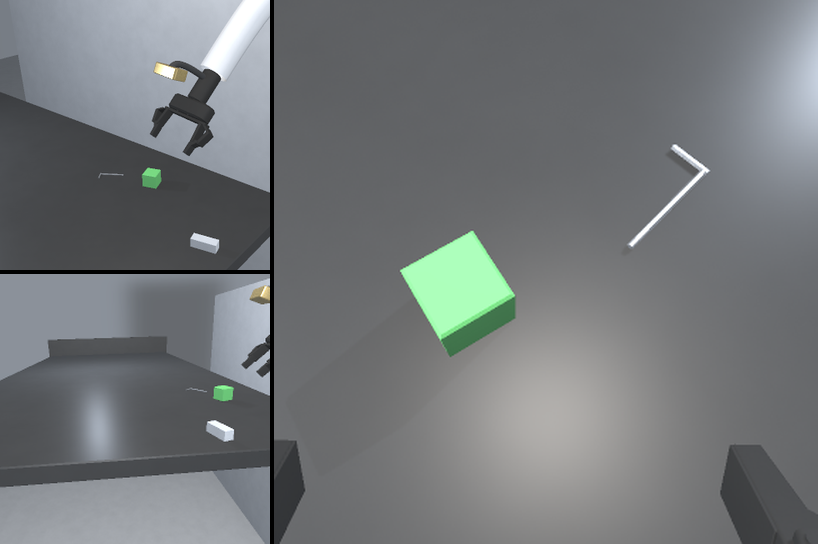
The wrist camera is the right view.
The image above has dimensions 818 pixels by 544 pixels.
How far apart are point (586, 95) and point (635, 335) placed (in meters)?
0.120

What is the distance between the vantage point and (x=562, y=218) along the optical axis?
0.786ft

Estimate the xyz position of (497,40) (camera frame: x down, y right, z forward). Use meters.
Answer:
(-0.117, -0.025, 0.274)

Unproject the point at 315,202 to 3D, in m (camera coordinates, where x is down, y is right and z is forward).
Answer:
(-0.031, -0.102, 0.237)

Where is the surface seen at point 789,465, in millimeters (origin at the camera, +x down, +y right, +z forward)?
(72, 91, 207)

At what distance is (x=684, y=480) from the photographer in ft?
0.666

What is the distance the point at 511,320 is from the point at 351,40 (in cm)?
16.7

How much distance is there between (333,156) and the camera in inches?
9.68

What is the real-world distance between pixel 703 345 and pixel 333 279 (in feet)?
0.506

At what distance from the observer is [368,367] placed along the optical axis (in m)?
0.212

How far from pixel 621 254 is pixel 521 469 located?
3.81 inches

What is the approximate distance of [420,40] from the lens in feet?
0.894

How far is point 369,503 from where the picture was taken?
195mm

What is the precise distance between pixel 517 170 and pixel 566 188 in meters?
0.024

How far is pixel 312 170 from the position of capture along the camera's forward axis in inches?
9.56

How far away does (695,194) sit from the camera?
0.810 feet

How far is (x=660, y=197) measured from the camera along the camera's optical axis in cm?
24.6

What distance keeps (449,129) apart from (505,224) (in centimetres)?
5.6
